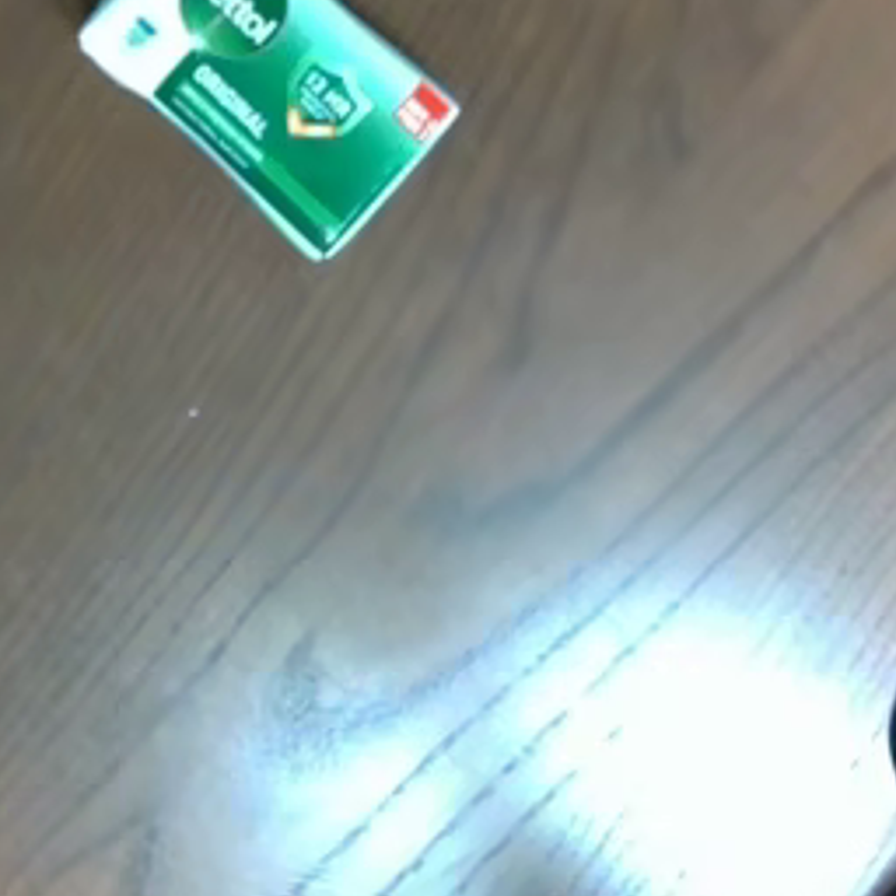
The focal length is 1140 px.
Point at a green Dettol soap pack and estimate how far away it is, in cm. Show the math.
Pixel: (222, 33)
Edge pixels: (199, 142), (335, 1)
Apparent span = sqrt((335 - 199)^2 + (142 - 1)^2) = 196 px
Actual span ≈ 5.0 cm
Depth = focal length * actual span / apparent span = 1140 * 5.0 / 196 = 29.1 cm
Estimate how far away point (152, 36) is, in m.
0.288
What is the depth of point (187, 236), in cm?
32.2
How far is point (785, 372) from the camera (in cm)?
33.7
